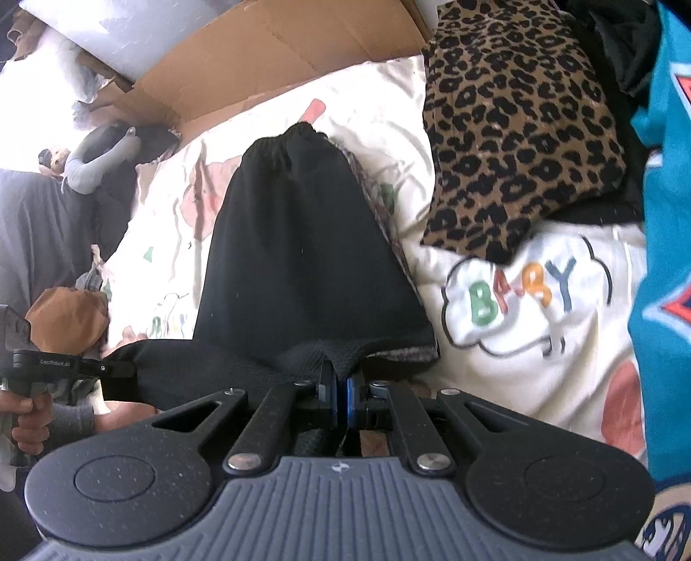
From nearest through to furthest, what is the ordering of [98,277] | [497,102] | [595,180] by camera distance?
1. [595,180]
2. [497,102]
3. [98,277]

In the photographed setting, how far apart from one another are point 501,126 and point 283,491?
0.313 meters

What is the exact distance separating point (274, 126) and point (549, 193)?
474 mm

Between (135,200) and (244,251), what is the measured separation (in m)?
0.557

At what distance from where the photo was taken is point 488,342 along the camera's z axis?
0.264 m

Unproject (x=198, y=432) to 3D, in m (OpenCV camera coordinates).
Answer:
(-0.033, 0.032, 0.063)

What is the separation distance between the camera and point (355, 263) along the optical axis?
325 mm

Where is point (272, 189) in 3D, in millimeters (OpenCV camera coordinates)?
(-91, -136, 394)

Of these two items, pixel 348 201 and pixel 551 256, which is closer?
pixel 551 256

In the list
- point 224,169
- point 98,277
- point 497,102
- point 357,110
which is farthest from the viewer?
point 98,277

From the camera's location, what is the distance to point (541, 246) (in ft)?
0.836

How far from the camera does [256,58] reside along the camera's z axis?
48.8 centimetres

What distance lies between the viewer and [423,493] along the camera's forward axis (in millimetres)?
49

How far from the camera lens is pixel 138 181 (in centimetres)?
68.8

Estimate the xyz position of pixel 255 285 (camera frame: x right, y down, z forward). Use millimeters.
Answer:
(-104, -10, 370)

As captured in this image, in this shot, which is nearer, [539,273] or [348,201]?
[539,273]

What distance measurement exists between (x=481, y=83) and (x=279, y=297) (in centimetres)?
31.4

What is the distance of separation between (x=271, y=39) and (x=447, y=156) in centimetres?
41.5

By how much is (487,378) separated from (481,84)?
27.9cm

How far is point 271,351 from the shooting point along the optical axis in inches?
13.66

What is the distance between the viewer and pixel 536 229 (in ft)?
0.853

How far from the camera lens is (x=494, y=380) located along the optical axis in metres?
0.250

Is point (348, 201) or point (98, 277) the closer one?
point (348, 201)
